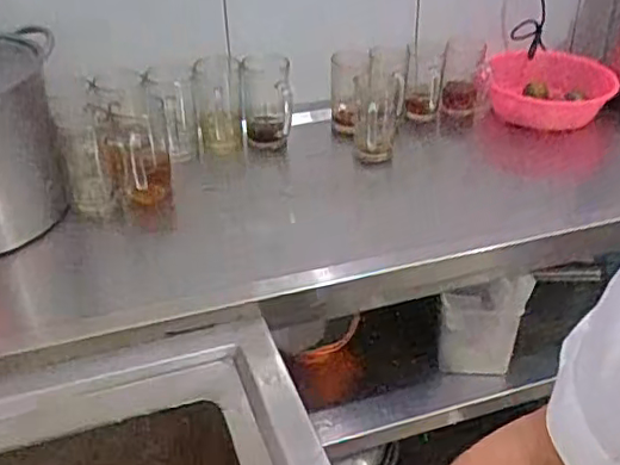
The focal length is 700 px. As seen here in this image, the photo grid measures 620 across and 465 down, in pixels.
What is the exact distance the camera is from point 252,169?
51.28 inches

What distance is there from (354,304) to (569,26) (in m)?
0.931

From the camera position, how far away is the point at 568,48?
1.544m

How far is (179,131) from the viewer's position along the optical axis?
1295mm

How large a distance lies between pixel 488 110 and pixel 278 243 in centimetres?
50.7

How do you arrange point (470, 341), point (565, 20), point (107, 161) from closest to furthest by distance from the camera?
point (107, 161), point (470, 341), point (565, 20)

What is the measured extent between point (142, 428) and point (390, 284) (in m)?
0.394

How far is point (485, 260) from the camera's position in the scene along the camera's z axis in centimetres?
103.6

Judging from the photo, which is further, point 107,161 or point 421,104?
point 421,104

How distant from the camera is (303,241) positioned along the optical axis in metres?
1.398

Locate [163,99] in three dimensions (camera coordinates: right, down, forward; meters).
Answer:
(-0.242, -0.221, 1.162)

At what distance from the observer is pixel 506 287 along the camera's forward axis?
1173 millimetres

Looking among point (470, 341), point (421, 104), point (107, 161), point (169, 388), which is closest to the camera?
point (169, 388)

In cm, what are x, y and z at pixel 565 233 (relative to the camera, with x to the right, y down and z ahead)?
(39.4, 0.1, 106.3)

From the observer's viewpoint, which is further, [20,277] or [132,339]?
[20,277]

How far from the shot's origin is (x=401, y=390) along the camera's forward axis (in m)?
1.169

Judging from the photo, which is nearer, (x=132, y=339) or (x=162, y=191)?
(x=132, y=339)

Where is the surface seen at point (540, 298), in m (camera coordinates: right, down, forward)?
(0.399, 0.114, 1.194)

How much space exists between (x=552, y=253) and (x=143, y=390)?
2.146 feet

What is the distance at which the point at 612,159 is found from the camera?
145.8 cm

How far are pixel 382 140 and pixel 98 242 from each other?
51.7 cm

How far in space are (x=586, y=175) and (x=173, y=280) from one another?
2.868ft

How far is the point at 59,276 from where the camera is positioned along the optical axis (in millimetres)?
1100
